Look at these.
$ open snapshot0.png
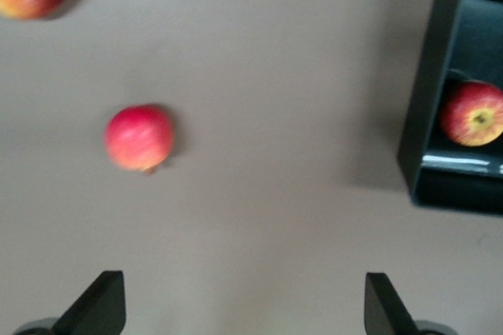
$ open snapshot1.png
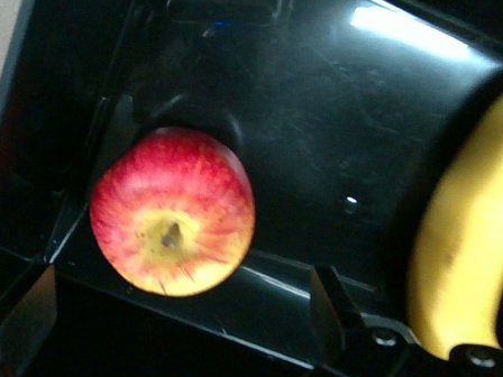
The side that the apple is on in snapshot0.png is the right.
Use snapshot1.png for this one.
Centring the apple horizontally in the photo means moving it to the right.
